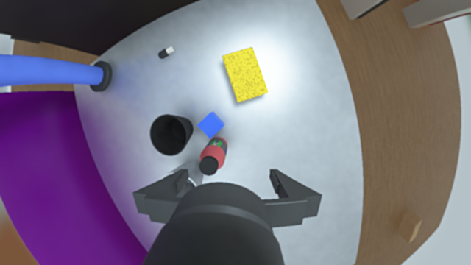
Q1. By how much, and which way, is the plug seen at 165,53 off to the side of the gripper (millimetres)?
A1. Looks like 161 millimetres left.

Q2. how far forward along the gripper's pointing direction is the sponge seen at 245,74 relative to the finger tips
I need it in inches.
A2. Roughly 7.5 inches ahead of the tips.

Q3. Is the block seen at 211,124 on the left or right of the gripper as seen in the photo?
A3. Hmm, left.

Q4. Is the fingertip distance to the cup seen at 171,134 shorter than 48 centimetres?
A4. yes

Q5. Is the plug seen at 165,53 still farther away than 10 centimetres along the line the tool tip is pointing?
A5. yes

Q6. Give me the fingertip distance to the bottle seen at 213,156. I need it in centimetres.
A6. It's 11.7 centimetres.

